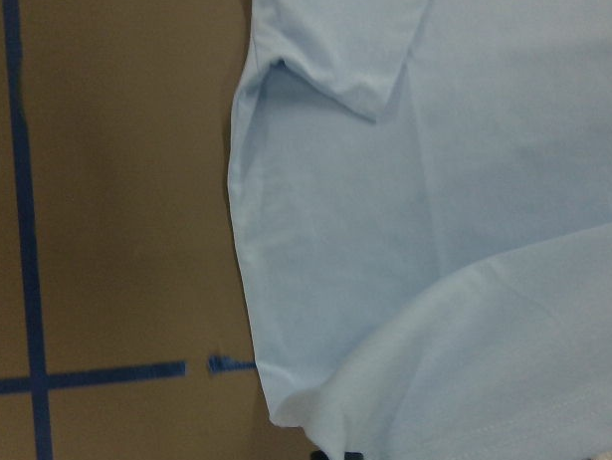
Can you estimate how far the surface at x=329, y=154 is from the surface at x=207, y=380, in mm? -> 175 mm
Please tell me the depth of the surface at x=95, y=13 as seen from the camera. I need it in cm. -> 30 cm
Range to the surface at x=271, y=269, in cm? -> 32 cm
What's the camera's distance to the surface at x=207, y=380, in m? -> 0.31 m
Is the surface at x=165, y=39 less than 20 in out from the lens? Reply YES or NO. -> YES
